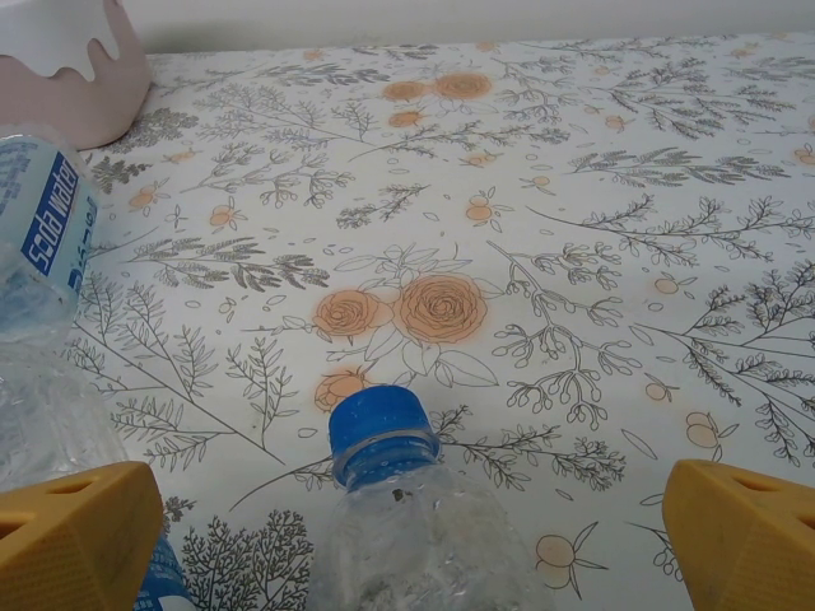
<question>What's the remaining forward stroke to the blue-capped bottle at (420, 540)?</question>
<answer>~0.9 centimeters</answer>
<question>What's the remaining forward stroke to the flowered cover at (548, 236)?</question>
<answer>~16.1 centimeters</answer>
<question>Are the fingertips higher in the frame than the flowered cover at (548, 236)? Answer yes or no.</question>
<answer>No</answer>
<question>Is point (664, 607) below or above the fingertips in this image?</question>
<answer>Below</answer>
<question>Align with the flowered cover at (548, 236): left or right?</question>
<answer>Right</answer>
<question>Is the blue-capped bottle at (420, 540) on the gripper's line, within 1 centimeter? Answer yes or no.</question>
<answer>No</answer>
